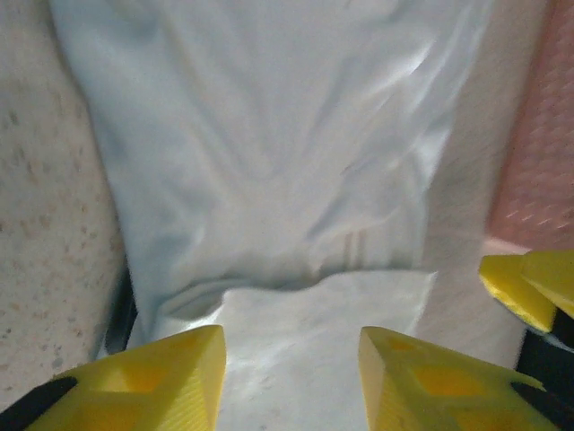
Give me the range from the camera to the spot at (113, 42). Give it in inches. Answer: approx. 5.3 in
Give me the range from the camera to the spot at (364, 117). Give it in inches. Answer: approx. 9.0 in
Give me the range from the camera to the spot at (352, 416). Give it in inches. Answer: approx. 12.3 in
Give me the range from the camera to the spot at (282, 68). Give it in inches. Answer: approx. 7.2 in
